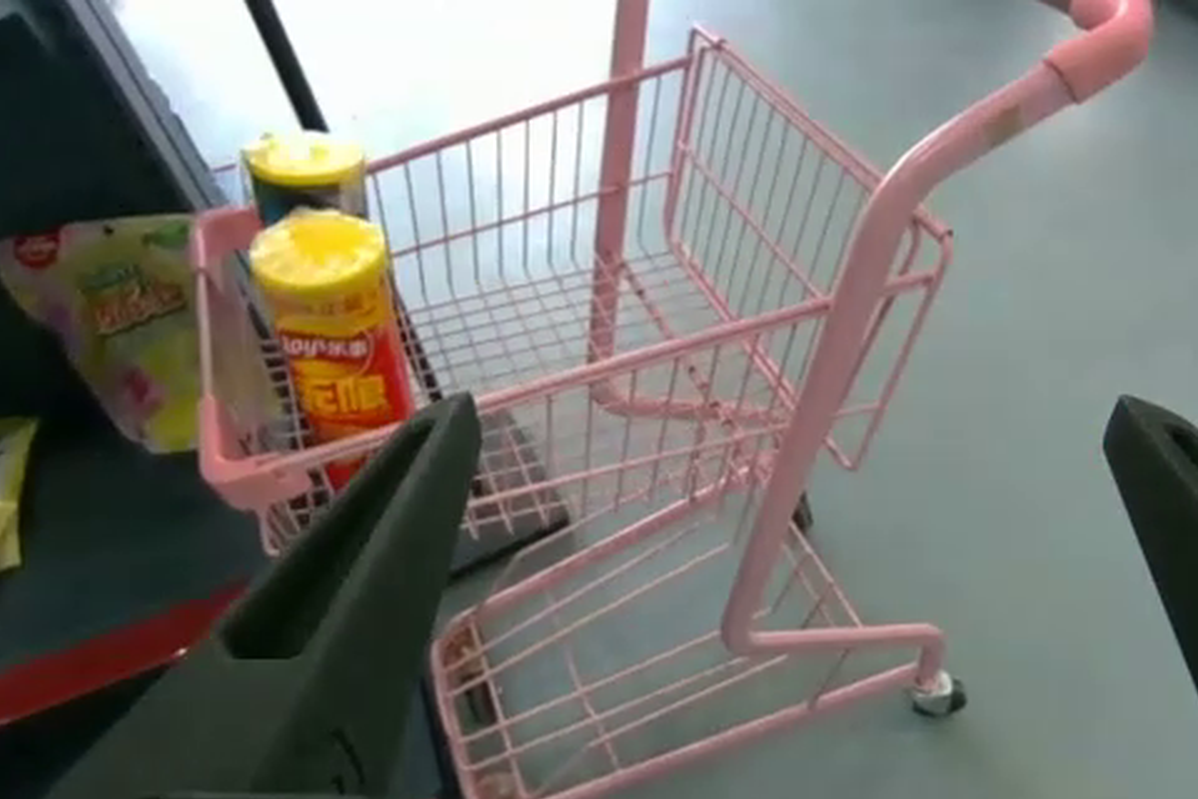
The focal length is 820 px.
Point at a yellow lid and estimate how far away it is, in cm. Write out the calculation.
Position in the image: (320, 248)
Opposite edges: (250, 252), (385, 252)
Apparent span = 385 - 250 = 135 px
Actual span ~ 6.8 cm
Depth = focal length * actual span / apparent span = 820 * 6.8 / 135 = 41.3 cm
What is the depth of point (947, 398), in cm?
151.2
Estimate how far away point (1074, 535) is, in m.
1.33
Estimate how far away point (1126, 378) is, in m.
1.56
